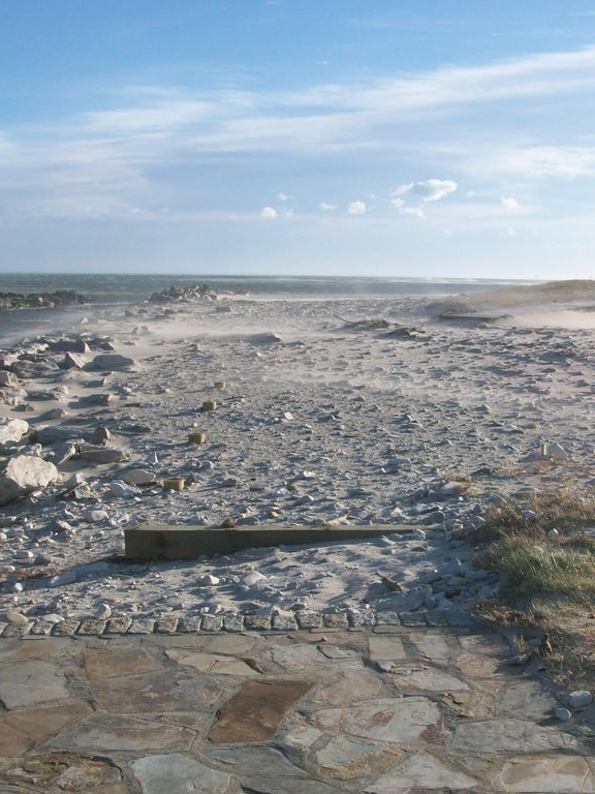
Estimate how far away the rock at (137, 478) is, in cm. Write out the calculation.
Edges: (118, 477), (156, 477)
True size ≈ 29.2 cm
Size in the image = 156 − 118 = 38 px
Focal length ≈ 1040 px
Depth = focal length × true size / size in the image = 1040 × 29.2 / 38 = 799.2 cm
